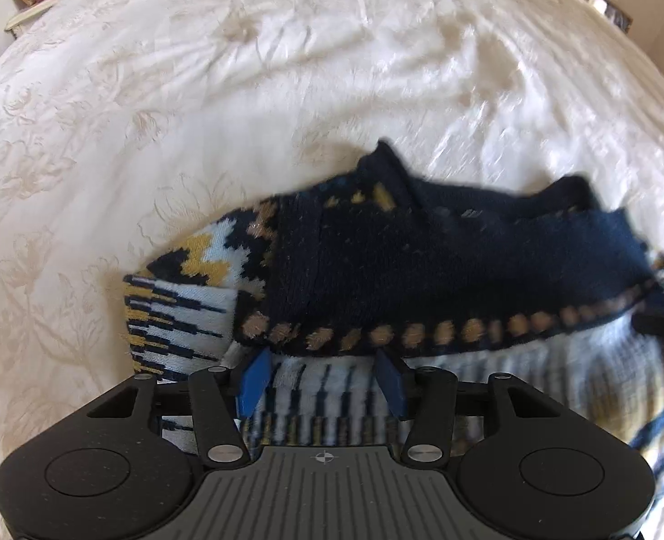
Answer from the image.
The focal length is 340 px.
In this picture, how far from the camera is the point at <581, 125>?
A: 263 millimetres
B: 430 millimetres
A

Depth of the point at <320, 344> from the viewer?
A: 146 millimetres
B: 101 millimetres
A

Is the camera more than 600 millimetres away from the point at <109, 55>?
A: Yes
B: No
B

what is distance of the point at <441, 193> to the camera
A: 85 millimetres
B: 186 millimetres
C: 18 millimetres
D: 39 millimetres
B

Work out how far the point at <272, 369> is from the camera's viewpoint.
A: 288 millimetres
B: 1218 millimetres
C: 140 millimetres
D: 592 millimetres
C

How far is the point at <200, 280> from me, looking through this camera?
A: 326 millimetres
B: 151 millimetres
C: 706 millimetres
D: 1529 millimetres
B

